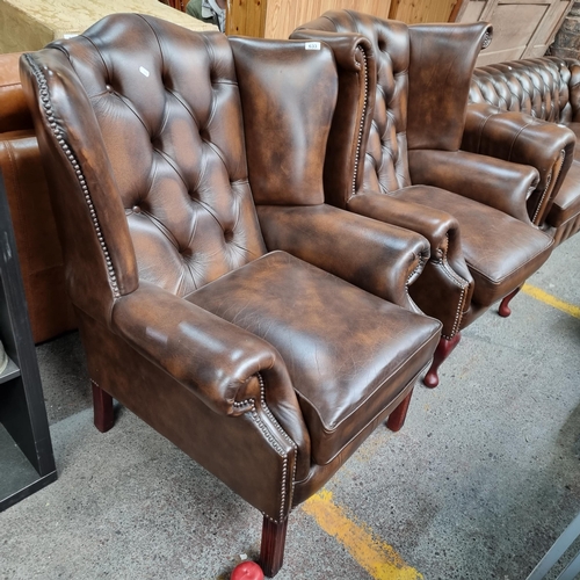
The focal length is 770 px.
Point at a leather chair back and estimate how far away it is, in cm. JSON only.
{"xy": [150, 160], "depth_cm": 158.6}
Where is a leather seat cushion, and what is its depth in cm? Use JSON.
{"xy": [325, 342], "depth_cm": 150.5}
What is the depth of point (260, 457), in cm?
135.0
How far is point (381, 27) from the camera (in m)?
2.13
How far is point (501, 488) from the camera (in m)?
1.78
